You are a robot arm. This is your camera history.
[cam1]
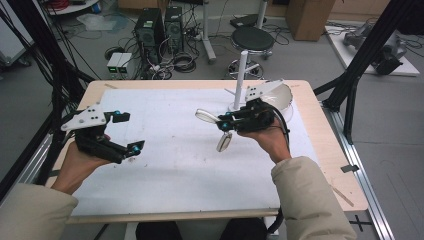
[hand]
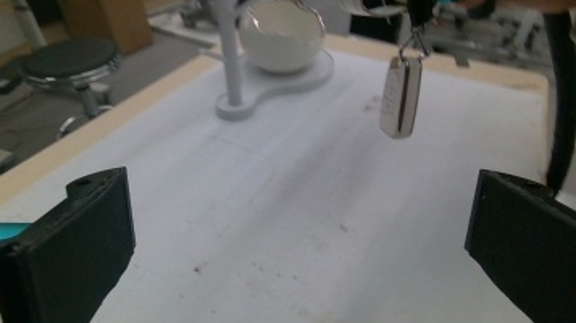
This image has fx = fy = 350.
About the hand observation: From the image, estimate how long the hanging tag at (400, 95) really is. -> Around 6.3 cm
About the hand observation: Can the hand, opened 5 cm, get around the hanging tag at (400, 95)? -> Yes
